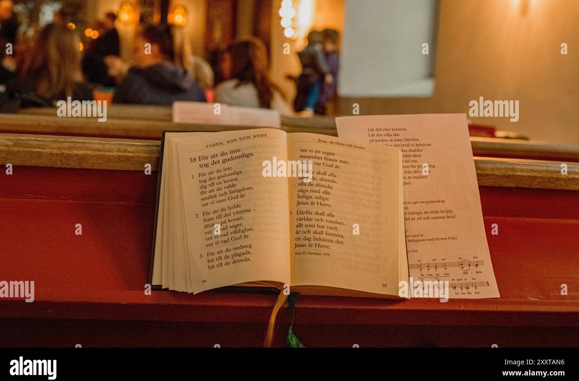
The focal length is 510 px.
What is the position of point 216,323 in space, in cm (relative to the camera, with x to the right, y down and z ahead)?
(-14, 26, 100)

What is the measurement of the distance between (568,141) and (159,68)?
2.35m

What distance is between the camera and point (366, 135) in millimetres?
993

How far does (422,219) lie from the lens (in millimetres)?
954

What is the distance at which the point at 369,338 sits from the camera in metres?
1.04

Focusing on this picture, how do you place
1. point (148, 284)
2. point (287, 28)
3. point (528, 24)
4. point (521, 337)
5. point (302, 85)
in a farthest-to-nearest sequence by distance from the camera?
point (287, 28) → point (302, 85) → point (528, 24) → point (521, 337) → point (148, 284)

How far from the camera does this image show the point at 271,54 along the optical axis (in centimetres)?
853

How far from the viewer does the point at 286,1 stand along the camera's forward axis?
8434 mm

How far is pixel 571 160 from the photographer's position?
1.37 metres

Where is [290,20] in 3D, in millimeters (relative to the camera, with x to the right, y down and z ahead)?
(19, -2730, 8285)

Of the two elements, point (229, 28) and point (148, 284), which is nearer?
point (148, 284)

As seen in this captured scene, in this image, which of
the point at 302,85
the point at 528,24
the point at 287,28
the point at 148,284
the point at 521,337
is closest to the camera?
the point at 148,284

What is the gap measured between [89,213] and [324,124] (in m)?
1.20

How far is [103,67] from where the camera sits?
6675mm

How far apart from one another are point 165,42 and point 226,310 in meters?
2.73

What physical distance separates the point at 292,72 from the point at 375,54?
271 centimetres

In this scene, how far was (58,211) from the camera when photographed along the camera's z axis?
3.04 ft

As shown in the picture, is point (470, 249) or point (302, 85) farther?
point (302, 85)

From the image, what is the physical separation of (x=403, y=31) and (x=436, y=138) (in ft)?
16.0

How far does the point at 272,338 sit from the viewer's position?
829 millimetres

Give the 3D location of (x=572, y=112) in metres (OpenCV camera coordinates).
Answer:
(1.50, -0.41, 2.74)

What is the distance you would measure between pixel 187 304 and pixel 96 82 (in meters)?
6.34

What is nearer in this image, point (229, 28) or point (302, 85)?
point (302, 85)
